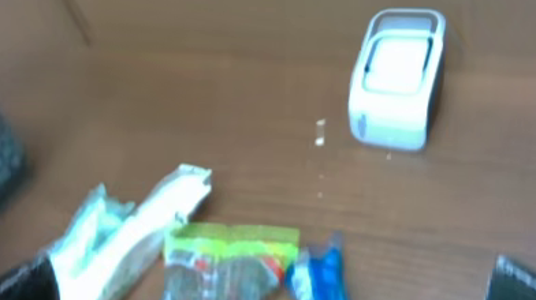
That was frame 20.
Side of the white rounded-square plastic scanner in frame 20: right.
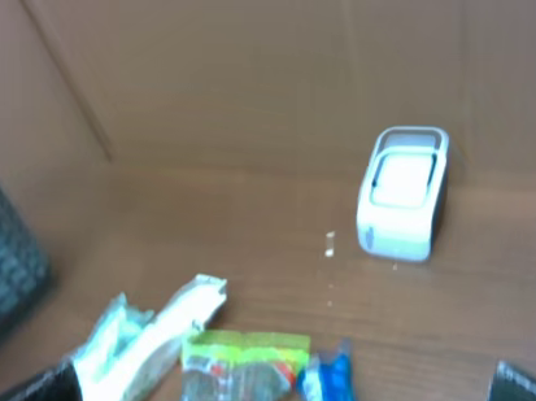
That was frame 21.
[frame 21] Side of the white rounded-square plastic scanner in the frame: right.
